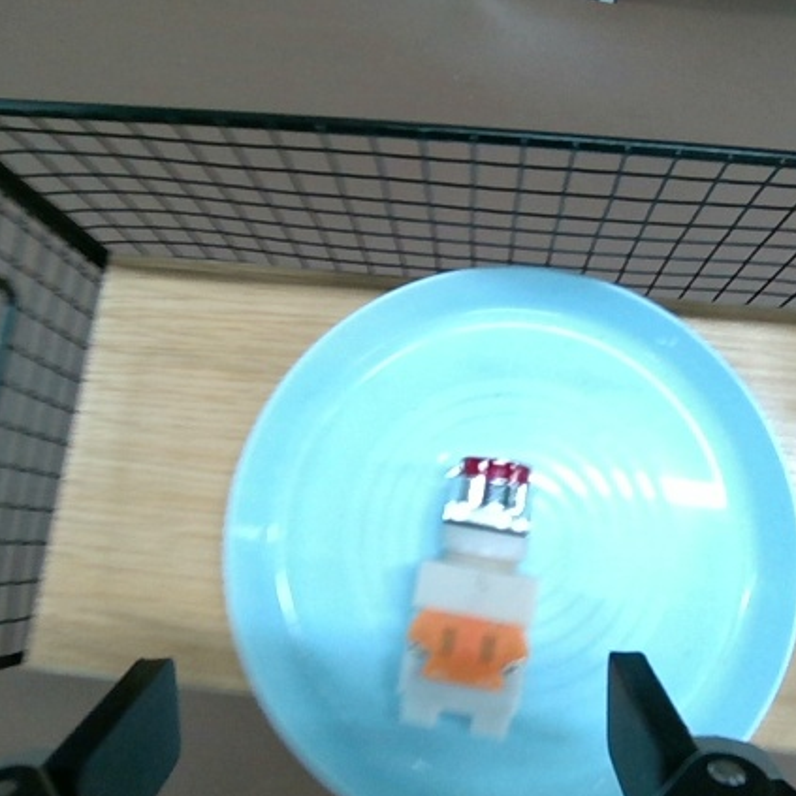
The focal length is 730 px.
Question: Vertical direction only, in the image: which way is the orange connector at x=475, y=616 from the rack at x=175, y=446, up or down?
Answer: down

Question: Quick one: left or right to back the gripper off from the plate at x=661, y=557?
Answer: left

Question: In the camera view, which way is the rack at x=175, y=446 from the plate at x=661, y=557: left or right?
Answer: left

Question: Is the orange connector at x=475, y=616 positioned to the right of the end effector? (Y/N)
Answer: Y

